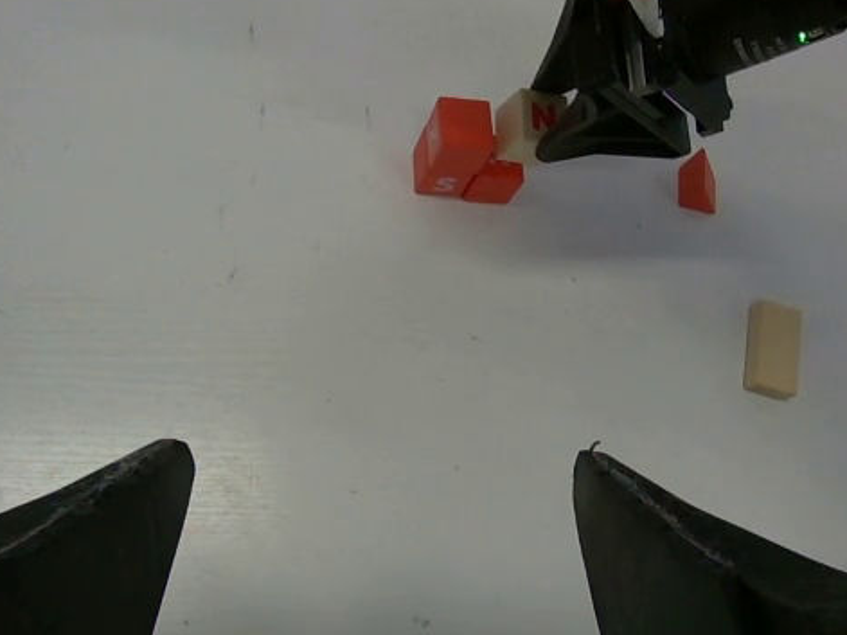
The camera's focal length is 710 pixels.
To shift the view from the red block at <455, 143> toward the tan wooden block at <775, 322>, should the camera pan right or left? right
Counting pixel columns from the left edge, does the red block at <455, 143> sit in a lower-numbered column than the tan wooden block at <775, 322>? yes
